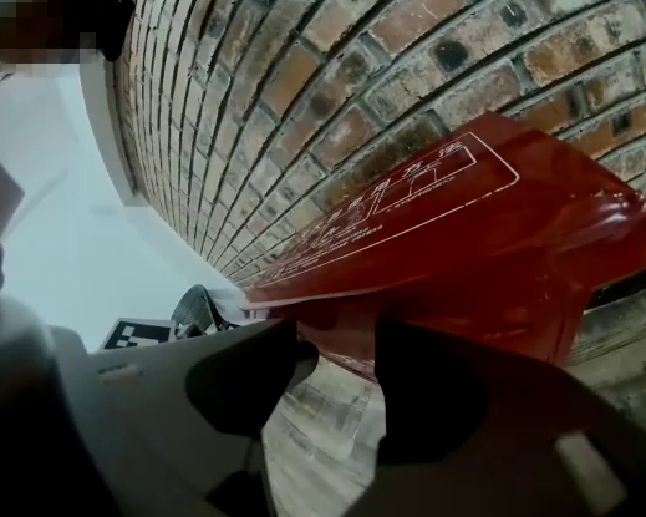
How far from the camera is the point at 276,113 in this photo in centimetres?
24.2

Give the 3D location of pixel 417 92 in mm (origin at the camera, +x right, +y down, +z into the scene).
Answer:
(107, -185, 147)

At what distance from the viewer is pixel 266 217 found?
1.557ft

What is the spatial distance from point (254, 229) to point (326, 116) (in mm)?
418

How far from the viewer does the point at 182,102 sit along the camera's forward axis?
0.290 metres

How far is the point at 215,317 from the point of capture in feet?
3.076

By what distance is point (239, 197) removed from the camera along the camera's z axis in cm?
46.3

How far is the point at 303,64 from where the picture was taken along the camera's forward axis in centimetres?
16.8

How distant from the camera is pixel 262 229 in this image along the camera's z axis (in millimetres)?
535

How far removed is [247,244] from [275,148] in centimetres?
44.5

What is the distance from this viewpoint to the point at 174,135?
38.7 centimetres

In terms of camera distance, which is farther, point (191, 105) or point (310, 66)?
point (191, 105)

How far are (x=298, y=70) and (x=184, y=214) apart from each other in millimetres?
881

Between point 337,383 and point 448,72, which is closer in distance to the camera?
point 448,72

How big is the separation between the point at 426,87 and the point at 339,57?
11.2 cm

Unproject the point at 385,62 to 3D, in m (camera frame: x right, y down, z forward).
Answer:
(0.068, -0.216, 0.135)

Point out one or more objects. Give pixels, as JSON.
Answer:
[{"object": "box", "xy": [459, 229]}]

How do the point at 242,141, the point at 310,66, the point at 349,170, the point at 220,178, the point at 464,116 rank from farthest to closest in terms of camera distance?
the point at 220,178 > the point at 242,141 > the point at 349,170 > the point at 310,66 > the point at 464,116
